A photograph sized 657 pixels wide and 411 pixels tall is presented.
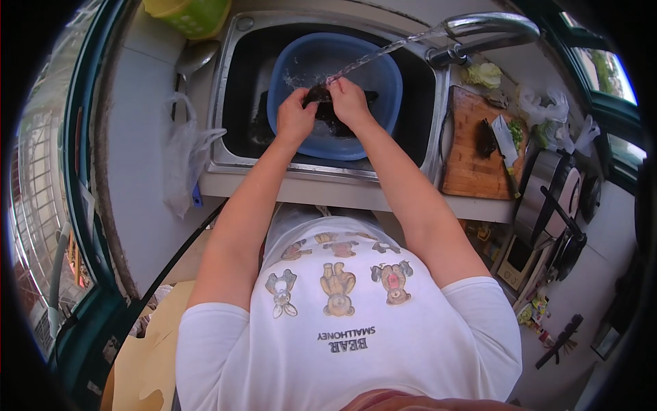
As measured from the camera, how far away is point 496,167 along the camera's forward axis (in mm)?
462

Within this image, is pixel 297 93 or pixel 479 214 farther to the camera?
pixel 479 214

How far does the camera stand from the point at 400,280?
8.97 inches

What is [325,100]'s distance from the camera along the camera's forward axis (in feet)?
1.18

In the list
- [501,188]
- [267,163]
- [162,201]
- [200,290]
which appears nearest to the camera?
[200,290]

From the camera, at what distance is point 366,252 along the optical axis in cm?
26.3

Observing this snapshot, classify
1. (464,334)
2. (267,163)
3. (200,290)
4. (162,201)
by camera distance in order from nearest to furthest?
(464,334)
(200,290)
(267,163)
(162,201)

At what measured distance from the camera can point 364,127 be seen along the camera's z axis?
0.33 meters

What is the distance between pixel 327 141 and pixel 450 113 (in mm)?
332

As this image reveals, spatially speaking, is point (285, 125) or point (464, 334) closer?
point (464, 334)

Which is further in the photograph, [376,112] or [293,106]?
[376,112]

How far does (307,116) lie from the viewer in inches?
13.34

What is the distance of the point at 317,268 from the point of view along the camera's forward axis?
0.801ft

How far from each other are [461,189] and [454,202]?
0.179 feet

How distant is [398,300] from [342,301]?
63mm

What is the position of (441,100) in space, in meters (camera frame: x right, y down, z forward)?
(0.264, -0.261, 0.401)

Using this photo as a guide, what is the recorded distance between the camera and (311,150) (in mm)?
534

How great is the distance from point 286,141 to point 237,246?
0.596 feet

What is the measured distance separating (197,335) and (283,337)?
0.09 m

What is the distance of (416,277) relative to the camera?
226 mm

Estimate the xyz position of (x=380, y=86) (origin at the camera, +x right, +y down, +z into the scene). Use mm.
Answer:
(136, -338, 494)

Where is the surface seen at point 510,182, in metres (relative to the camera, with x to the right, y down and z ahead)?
(0.562, -0.086, 0.473)

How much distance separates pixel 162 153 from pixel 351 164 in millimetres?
460
